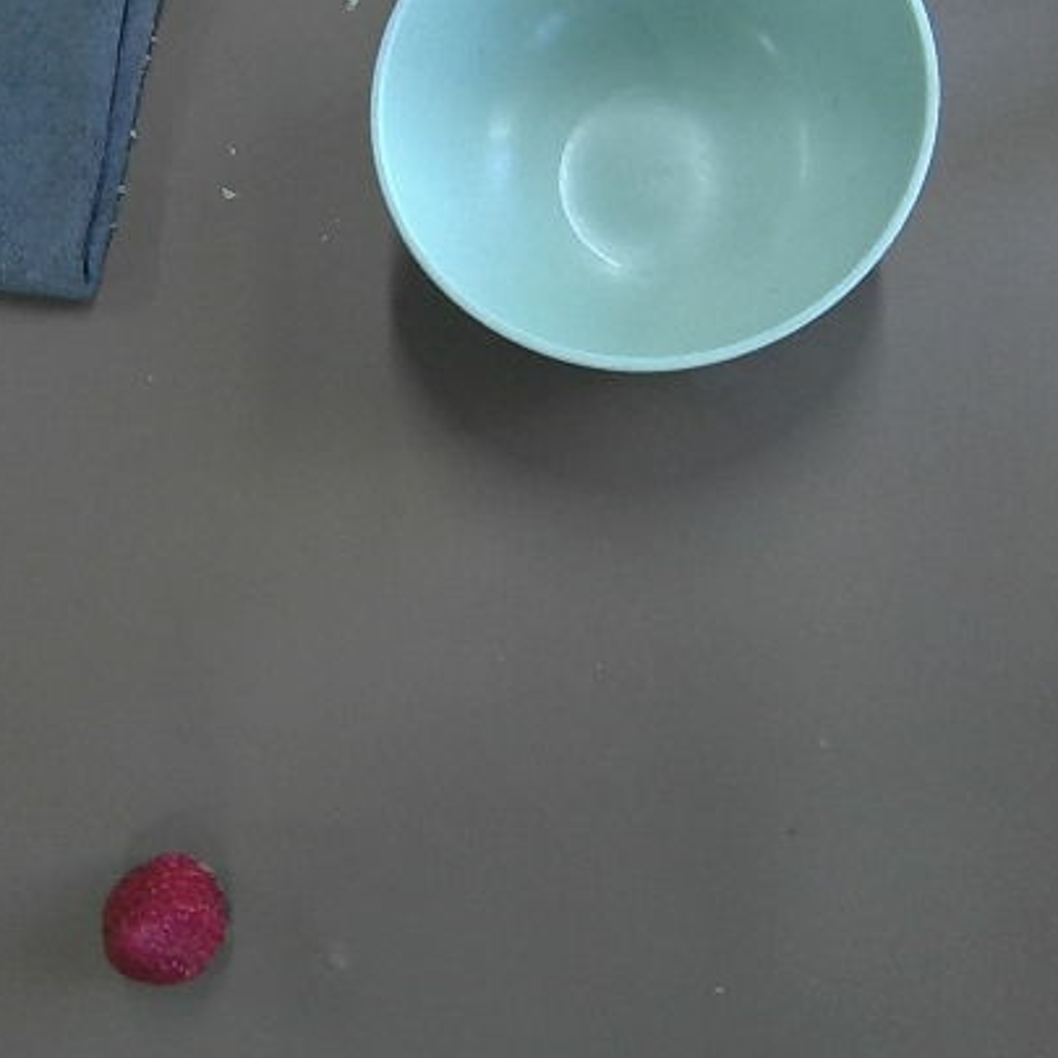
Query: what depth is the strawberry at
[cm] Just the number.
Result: 30.1
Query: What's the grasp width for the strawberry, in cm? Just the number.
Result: 3.1
